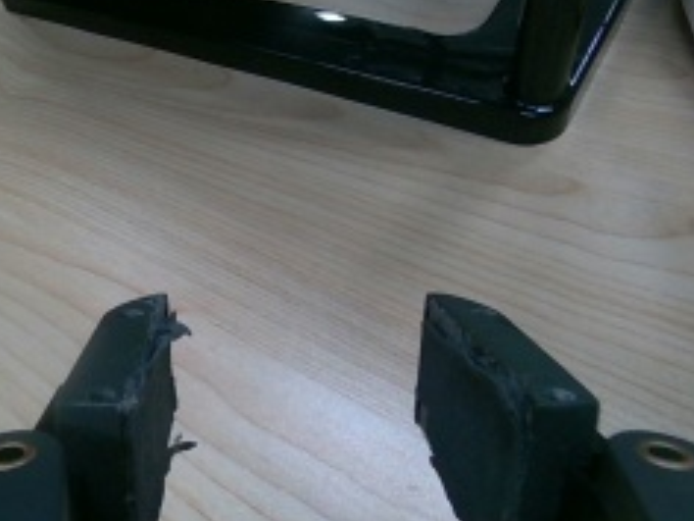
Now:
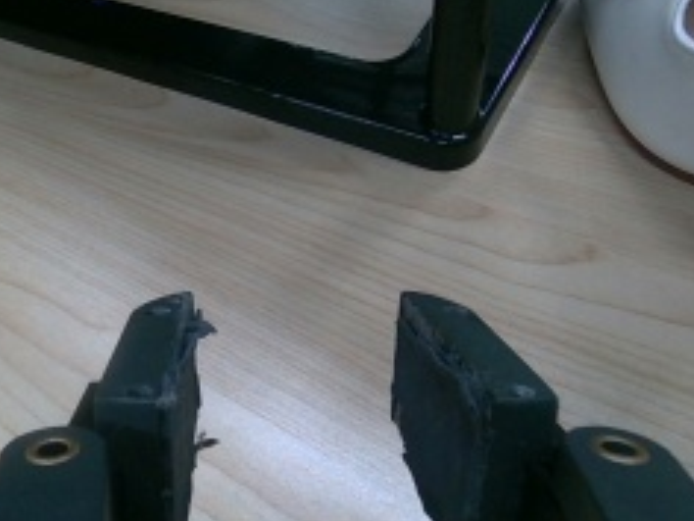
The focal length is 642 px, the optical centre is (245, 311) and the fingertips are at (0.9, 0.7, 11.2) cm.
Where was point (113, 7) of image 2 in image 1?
out of view
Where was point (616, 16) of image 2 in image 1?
out of view
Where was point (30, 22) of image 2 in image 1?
[87, 5]
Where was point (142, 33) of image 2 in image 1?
[204, 13]
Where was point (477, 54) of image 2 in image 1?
[573, 23]
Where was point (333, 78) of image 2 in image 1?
[408, 52]
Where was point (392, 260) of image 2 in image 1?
[478, 237]
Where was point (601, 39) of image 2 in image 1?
out of view
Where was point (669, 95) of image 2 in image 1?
out of view
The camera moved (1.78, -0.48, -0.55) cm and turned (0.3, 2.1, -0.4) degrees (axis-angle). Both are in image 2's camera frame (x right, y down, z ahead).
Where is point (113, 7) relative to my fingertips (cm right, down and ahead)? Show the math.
In image 1: out of view, so can't triangulate
Estimated depth: about 27.8 cm
Right of the camera: about -5.8 cm
Down from the camera: about -13.3 cm
Offset = (right, down, depth) - fingertips = (-5.8, -13.3, 27.8) - (0.9, 0.7, 11.2) = (-6.7, -14.0, 16.6) cm
Would the fingertips close on that exact spot? no
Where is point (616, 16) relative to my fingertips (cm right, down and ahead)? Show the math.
In image 1: out of view, so can't triangulate
Estimated depth: about 19.8 cm
Right of the camera: about 11.6 cm
Down from the camera: about -9.2 cm
Offset = (right, down, depth) - fingertips = (11.6, -9.2, 19.8) - (0.9, 0.7, 11.2) = (10.7, -9.9, 8.6) cm
Would the fingertips close on that exact spot? no
